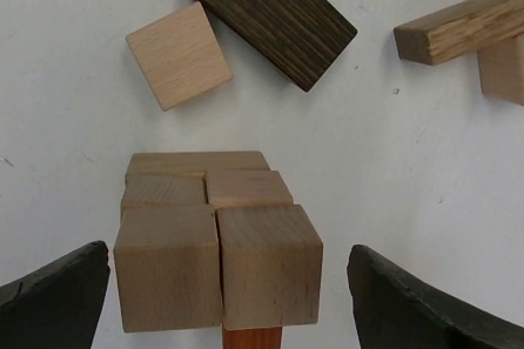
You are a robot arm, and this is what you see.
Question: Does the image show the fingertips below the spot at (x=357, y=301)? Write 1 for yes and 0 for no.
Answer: 0

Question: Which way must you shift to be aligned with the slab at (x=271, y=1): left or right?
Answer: right

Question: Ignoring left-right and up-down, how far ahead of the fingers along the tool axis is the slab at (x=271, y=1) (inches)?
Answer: 3.1 inches

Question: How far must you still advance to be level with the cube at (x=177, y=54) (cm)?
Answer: 6.5 centimeters

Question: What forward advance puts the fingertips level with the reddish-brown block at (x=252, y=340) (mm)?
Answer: 13 millimeters

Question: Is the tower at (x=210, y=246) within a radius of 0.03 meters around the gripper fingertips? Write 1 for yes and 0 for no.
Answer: 1

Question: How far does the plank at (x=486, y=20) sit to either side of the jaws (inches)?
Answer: 3.9 inches right

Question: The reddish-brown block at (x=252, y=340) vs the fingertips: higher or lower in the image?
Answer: lower

